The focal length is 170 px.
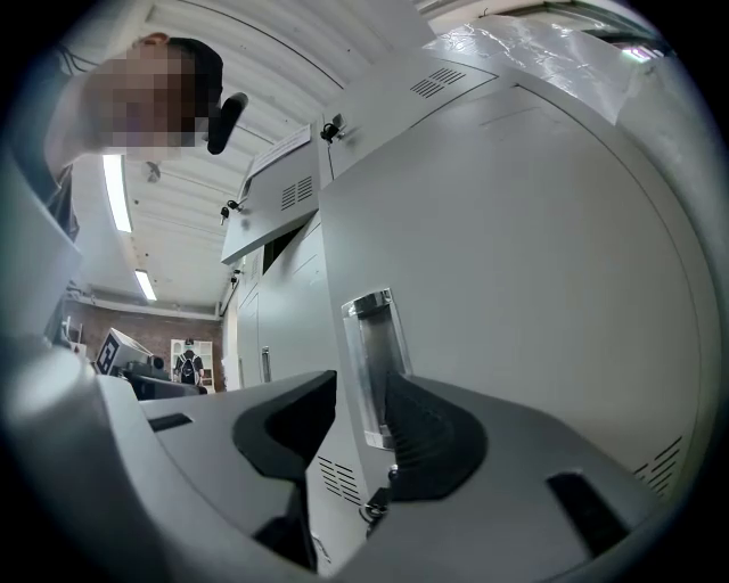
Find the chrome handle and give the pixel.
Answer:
[371,353]

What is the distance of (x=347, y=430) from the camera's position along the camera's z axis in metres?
0.150

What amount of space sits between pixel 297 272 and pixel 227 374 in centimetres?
187.2

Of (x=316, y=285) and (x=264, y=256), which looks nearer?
(x=316, y=285)

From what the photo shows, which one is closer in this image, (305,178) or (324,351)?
(324,351)

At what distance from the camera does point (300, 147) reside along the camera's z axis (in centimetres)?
35.5

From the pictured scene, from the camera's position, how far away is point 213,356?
3.302m

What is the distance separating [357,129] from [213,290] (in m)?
4.490

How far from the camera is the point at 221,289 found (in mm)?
3219

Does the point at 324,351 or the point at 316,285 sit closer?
the point at 324,351

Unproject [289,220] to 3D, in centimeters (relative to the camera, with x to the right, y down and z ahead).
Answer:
(-12.7, -11.5, 27.0)

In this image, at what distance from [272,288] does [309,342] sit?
0.177m

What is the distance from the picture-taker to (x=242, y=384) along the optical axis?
446 millimetres

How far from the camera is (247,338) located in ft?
1.394

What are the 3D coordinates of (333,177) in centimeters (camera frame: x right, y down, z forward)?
(-5.0, -18.0, 24.9)

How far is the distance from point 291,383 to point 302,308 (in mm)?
170

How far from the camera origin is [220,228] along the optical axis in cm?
183.7

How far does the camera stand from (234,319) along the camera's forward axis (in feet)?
11.202
